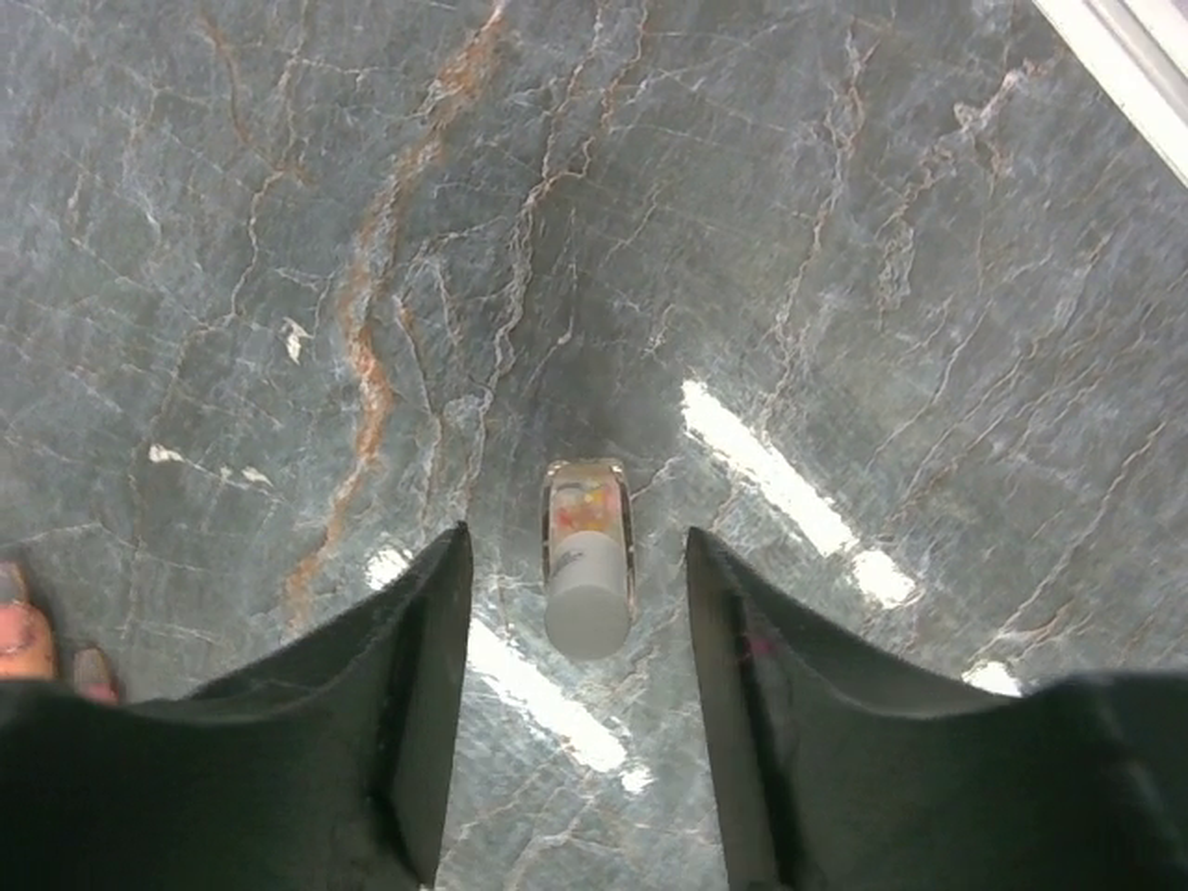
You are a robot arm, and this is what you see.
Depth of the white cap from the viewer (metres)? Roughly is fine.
0.14 m
